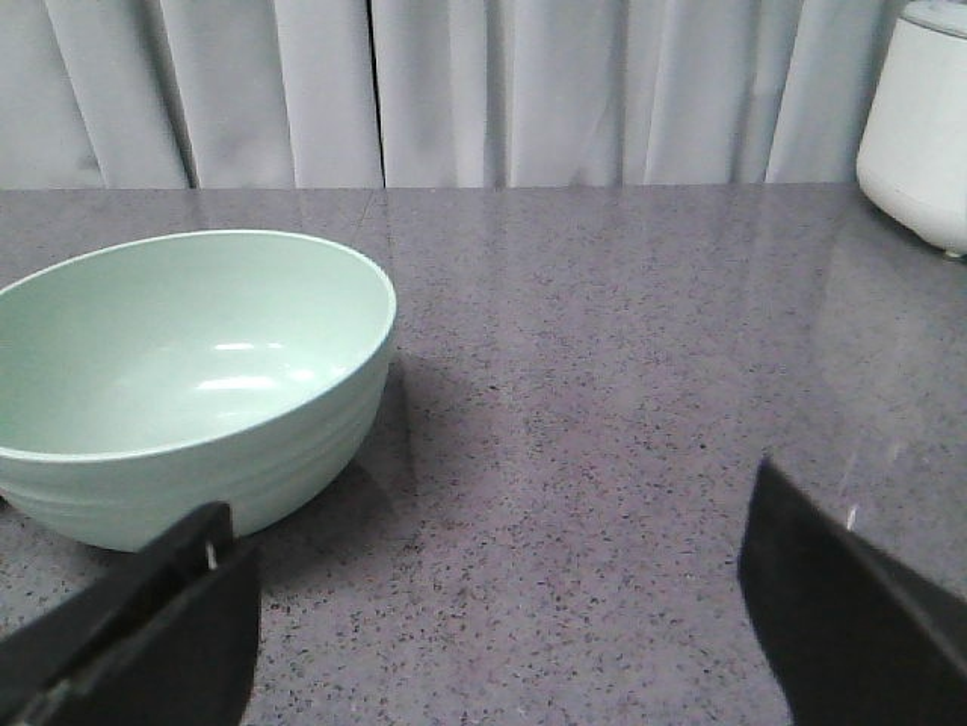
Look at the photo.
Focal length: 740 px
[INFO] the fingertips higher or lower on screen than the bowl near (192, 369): lower
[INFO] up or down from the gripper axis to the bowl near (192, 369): down
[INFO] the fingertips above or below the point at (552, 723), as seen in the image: above
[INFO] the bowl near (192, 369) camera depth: 42.9 cm
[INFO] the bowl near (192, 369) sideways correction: 17.0 cm left
